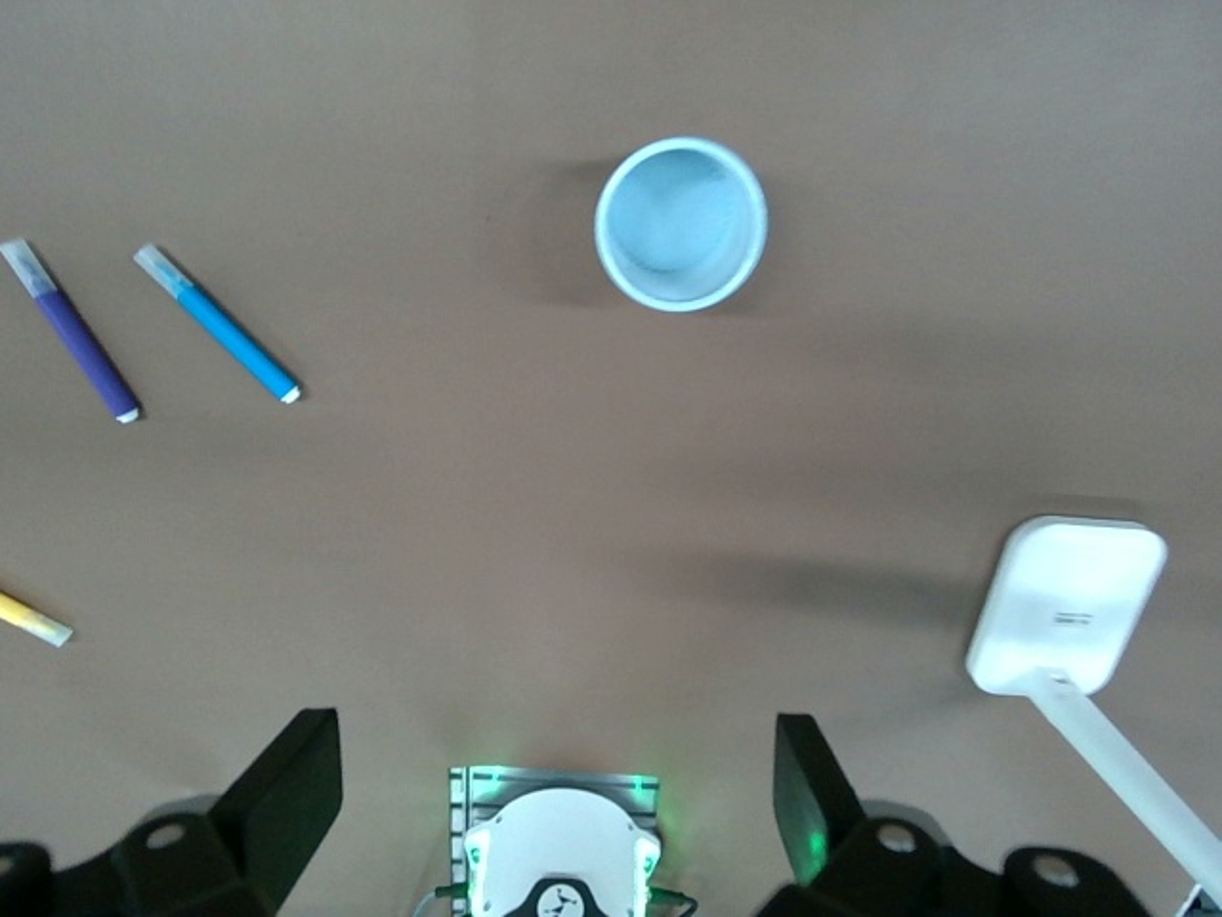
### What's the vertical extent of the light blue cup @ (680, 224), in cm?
~9.2 cm

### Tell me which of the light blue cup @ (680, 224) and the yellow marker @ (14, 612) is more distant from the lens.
the yellow marker

